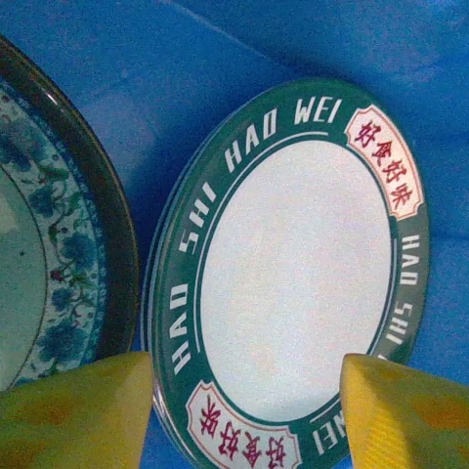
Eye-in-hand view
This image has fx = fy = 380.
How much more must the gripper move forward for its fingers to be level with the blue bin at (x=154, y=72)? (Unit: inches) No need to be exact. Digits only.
3
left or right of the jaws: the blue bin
left
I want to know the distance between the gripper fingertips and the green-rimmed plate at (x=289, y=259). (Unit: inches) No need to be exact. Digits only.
3
